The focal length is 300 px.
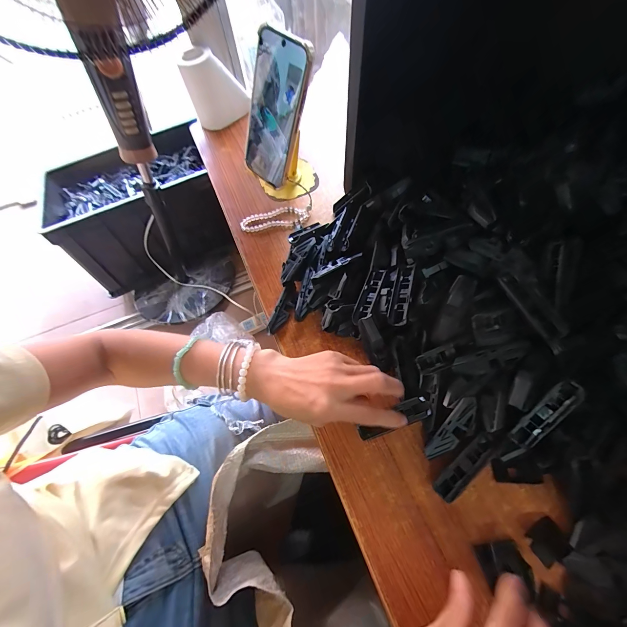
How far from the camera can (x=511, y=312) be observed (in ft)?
0.900

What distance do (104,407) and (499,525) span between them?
2.507 ft

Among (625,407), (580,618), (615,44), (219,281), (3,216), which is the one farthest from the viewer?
(3,216)

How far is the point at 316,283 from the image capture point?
36.7 cm

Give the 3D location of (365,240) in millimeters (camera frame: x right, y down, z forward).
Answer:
(66, -91, 370)

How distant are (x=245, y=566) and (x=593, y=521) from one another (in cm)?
34.1

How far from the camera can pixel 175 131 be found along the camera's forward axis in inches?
40.84

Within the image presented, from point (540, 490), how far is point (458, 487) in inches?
3.24

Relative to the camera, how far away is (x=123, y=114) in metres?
0.548

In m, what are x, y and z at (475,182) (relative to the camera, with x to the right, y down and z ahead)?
(0.203, -0.164, 0.370)

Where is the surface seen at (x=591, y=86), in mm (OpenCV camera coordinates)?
(358, -293, 380)

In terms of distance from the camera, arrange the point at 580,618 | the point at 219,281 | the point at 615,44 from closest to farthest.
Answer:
the point at 580,618 → the point at 615,44 → the point at 219,281

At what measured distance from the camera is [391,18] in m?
0.285

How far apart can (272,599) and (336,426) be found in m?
0.207

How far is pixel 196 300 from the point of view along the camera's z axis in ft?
3.372

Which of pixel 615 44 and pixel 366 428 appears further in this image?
pixel 615 44

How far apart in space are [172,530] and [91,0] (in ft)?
2.206

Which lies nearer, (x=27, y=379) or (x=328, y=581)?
(x=27, y=379)

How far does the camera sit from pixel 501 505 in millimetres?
276

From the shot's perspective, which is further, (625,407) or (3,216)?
(3,216)

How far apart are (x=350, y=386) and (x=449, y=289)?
0.146 meters

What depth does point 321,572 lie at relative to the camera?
0.436 meters

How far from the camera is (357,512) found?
11.05 inches
